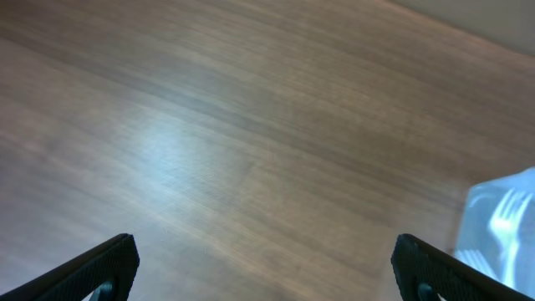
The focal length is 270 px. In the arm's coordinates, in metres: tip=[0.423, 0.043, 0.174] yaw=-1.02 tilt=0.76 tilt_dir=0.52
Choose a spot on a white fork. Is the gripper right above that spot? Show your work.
White fork: at (506, 218)
Going straight down, the gripper lands at: (260, 240)
Gap right in the image ≈ 0.262 m
Gap up in the image ≈ 0.024 m
Image right, in the arm's axes = (cos(yaw), sin(yaw)) = (cos(-1.02), sin(-1.02)) = (0.523, -0.852)
Image up, in the arm's axes = (-sin(yaw), cos(yaw)) = (0.852, 0.523)
Move = gap right × image right + gap up × image up = 0.262 × (0.523, -0.852) + 0.024 × (0.852, 0.523) = (0.157, -0.211) m
New position = tip + move = (0.423, 0.043) + (0.157, -0.211) = (0.580, -0.168) m
Length of the move = √(0.157² + (-0.211)²) = 0.263 m
Lined up (within 0.02 m)? 0.263 ≥ 0.02, so no
